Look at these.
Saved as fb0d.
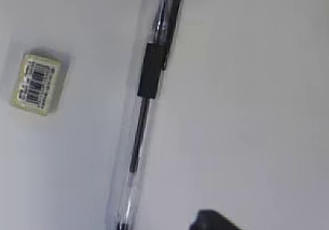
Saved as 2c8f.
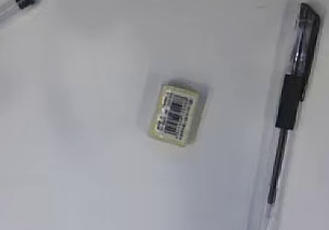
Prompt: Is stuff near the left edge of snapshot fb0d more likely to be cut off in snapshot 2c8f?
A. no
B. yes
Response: A. no

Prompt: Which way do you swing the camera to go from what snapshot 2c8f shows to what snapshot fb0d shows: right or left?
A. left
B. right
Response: B. right

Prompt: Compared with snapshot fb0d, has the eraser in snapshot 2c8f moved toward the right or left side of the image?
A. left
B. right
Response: B. right

